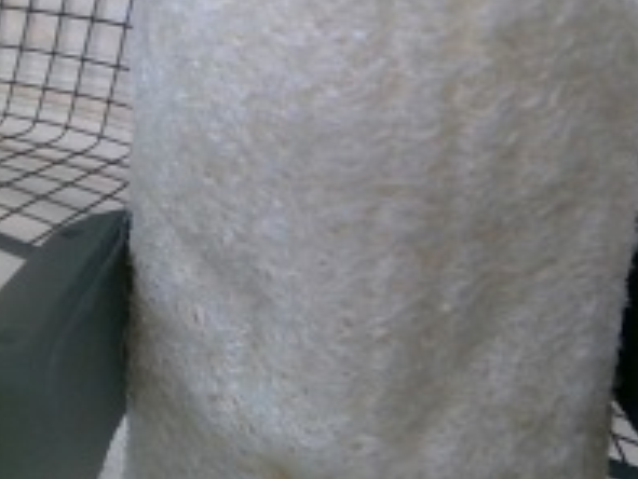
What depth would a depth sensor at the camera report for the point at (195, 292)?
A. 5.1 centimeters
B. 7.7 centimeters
B
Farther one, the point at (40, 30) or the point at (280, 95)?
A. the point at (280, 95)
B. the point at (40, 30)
B
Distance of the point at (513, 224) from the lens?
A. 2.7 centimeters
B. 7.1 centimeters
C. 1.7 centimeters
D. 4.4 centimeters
B
